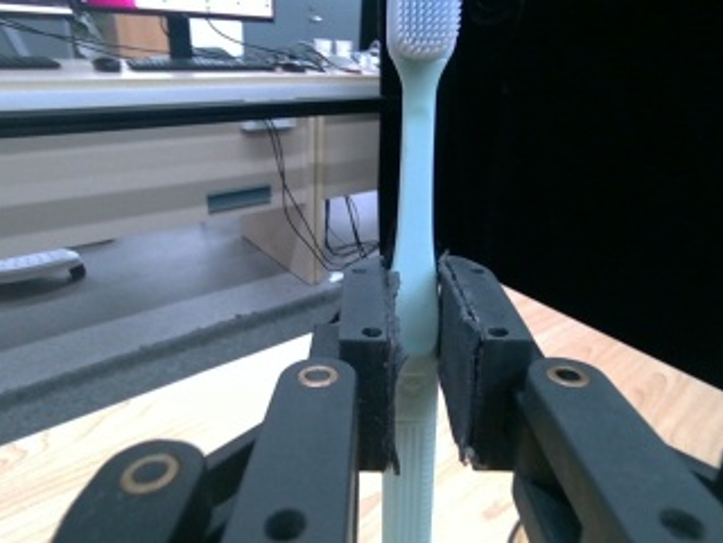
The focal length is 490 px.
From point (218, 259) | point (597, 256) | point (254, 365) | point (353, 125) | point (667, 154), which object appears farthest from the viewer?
point (218, 259)

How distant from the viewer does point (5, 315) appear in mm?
1564

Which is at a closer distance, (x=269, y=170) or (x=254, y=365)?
(x=254, y=365)

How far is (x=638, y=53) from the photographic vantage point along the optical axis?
42.14 inches

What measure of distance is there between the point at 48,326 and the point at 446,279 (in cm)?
175.0

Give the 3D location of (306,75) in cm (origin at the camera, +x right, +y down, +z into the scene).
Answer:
(-16.4, -58.0, 144.6)

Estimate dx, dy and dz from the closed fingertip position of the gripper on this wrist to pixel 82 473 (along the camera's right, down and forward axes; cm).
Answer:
(-20.0, 13.1, 21.6)

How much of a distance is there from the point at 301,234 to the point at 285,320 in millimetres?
330

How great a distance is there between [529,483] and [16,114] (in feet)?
3.501

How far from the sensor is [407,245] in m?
0.097

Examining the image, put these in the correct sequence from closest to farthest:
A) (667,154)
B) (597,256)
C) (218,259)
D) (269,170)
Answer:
(667,154)
(597,256)
(269,170)
(218,259)

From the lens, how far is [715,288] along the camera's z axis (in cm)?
104.1

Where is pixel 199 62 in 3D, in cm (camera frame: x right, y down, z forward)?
(-50.7, -65.7, 152.7)

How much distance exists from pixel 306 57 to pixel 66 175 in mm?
898

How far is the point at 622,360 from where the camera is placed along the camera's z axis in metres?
0.474

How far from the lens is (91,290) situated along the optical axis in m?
1.735

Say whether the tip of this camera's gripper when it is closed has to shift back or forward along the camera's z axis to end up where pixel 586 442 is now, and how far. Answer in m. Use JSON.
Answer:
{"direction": "back", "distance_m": 0.054}

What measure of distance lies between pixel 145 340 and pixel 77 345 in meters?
0.190

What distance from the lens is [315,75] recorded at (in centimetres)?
146.5

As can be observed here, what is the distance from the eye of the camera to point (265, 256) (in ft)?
6.709

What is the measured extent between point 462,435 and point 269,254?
1999 millimetres

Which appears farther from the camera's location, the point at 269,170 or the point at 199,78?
the point at 269,170

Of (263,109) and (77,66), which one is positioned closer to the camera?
(263,109)

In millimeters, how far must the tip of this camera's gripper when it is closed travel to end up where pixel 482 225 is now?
1522

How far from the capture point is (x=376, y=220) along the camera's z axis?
1.997 metres

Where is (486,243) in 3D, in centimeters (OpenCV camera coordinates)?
(40.4, -9.1, 157.8)

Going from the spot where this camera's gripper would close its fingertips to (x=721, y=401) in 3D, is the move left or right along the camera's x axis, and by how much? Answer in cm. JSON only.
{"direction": "right", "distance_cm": 30.5}
